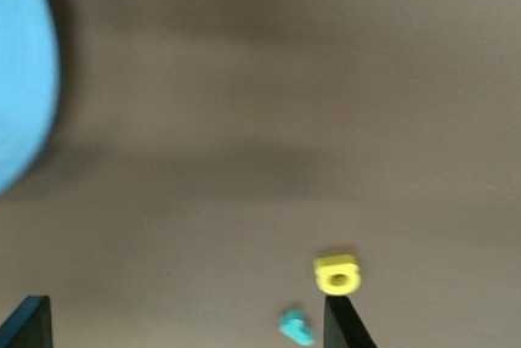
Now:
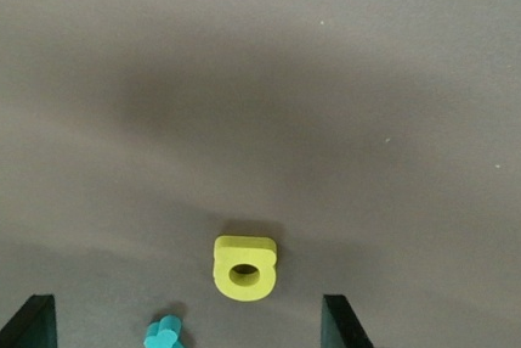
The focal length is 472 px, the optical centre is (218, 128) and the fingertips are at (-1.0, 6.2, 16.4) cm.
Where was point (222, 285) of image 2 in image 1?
[324, 288]
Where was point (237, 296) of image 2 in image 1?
[336, 292]
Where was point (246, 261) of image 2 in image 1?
[337, 272]
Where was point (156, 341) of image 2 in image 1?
[287, 326]
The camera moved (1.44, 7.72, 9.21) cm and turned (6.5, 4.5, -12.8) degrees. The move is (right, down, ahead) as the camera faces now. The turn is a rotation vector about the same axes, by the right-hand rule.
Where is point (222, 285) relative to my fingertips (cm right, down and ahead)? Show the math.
Match in image 1: (324, 288)
Lens distortion: small
With the camera's turn undone = (324, 288) rotated by (-6.5, -4.5, 12.8) degrees = (245, 364)
Shift in y = 364 - 285 = 79 px
Pixels from centre = 364 - 128 = 236 px
Depth = (focal length * move down - pixels from centre * move ahead) / shift = (472 * 7.72 - 236 * 9.21) / 79 = (3643.84 - 2173.56) / 79 = 1470.28 / 79 = 18.6 cm
Right of the camera = (x - centre x) * depth / focal length = (222 - 218) * 18.6 / 472 = 0.2 cm
Down from the camera = (y - centre y) * depth / focal length = (285 - 128) * 18.6 / 472 = 6.2 cm
From the fingertips = (right, down, depth) - fingertips = (0.2, 6.2, 18.6) - (-1.0, 6.2, 16.4) = (1.2, 0.0, 2.2) cm
If I closed now, would that point be between the fingertips? no
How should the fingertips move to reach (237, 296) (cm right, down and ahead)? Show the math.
Match in image 1: (336, 292)
Lens distortion: small
With the camera's turn undone = (336, 292) rotated by (-6.5, -4.5, 12.8) degrees = (256, 371)
Shift in y = 371 - 296 = 75 px
Pixels from centre = 371 - 128 = 243 px
Depth = (focal length * move down - pixels from centre * move ahead) / shift = (472 * 7.72 - 243 * 9.21) / 75 = (3643.84 - 2238.03) / 75 = 1405.81 / 75 = 18.7 cm
Right of the camera = (x - centre x) * depth / focal length = (237 - 218) * 18.7 / 472 = 0.8 cm
Down from the camera = (y - centre y) * depth / focal length = (296 - 128) * 18.7 / 472 = 6.7 cm
From the fingertips = (right, down, depth) - fingertips = (0.8, 6.7, 18.7) - (-1.0, 6.2, 16.4) = (1.8, 0.5, 2.3) cm
If I closed now, would that point be between the fingertips? no
